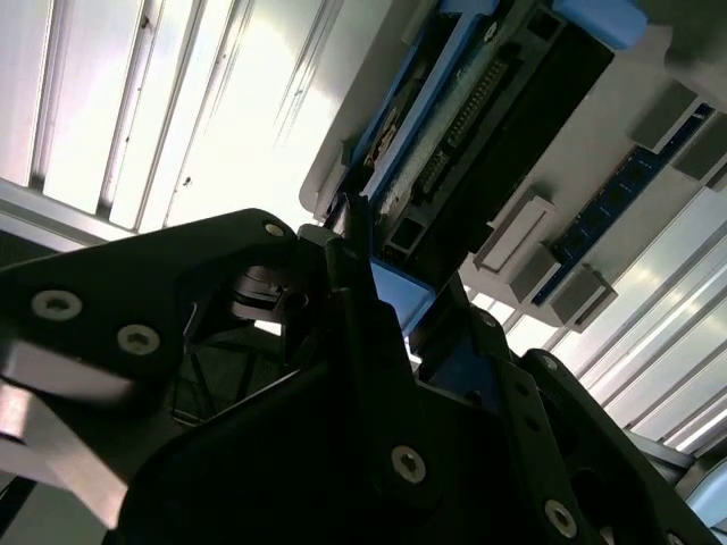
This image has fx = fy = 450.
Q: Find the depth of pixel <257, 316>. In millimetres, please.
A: 107 millimetres
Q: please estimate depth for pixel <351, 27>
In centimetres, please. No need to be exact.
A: 23 centimetres
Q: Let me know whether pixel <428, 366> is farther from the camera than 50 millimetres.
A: yes
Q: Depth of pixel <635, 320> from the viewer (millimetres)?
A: 325 millimetres
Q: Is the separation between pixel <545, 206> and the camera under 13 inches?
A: yes
